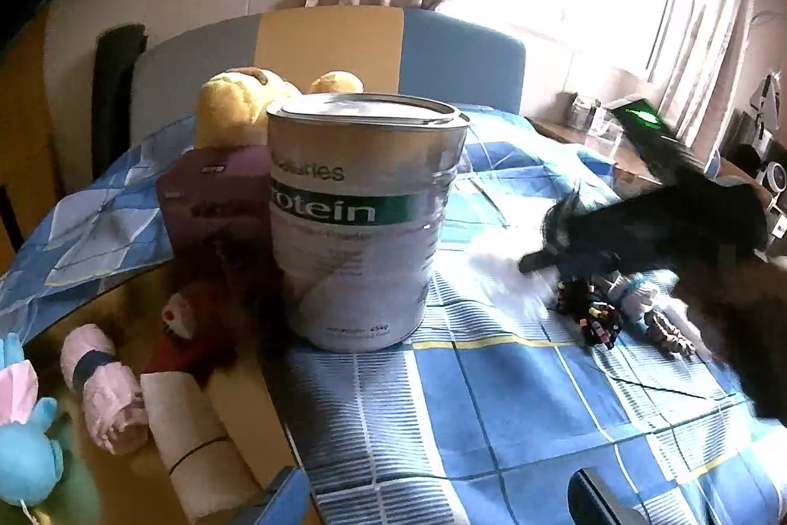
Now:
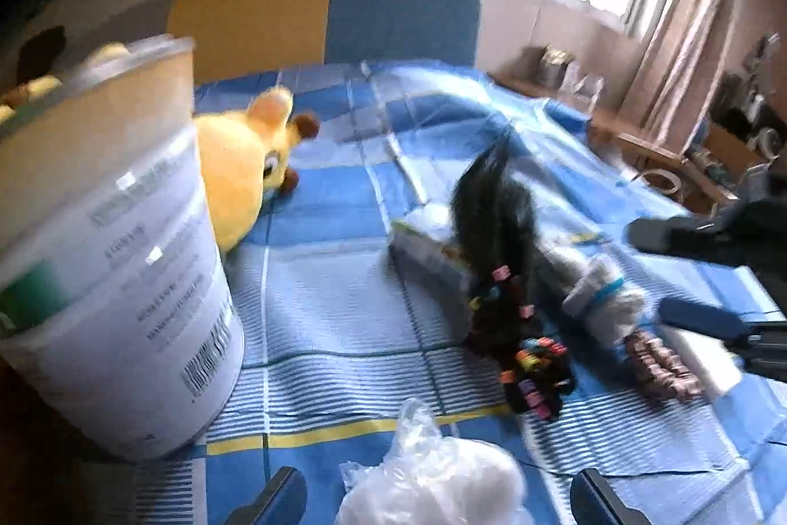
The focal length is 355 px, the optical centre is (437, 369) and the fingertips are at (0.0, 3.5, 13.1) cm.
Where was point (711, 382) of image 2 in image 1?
[700, 346]
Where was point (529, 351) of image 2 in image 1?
[595, 307]
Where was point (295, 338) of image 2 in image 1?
[457, 292]
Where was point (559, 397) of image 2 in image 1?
[613, 335]
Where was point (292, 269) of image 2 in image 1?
[441, 255]
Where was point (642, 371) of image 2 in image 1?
[658, 334]
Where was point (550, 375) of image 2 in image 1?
[608, 320]
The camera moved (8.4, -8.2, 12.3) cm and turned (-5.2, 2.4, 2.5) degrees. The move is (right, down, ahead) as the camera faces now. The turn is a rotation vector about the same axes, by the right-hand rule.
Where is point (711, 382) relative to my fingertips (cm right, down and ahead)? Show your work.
Match in image 1: (700, 346)
Lens distortion: too large to triangulate
Depth: about 22.2 cm
Right of the camera: about 22.0 cm
Down from the camera: about 1.0 cm
Offset = (right, down, depth) - fingertips = (22.0, 1.0, 22.2) - (0.0, 3.5, 13.1) = (22.0, -2.5, 9.1) cm
Would the fingertips close on that exact spot? no
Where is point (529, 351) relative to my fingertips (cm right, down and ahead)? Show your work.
Match in image 1: (595, 307)
Lens distortion: too large to triangulate
Depth: about 17.8 cm
Right of the camera = (x - centre x) * depth / focal length = (529 - 437) * 17.8 / 355 = 4.6 cm
Down from the camera = (y - centre y) * depth / focal length = (351 - 369) * 17.8 / 355 = -0.9 cm
Offset = (right, down, depth) - fingertips = (4.6, -0.9, 17.8) - (0.0, 3.5, 13.1) = (4.6, -4.4, 4.7) cm
Would the fingertips close on that exact spot? no
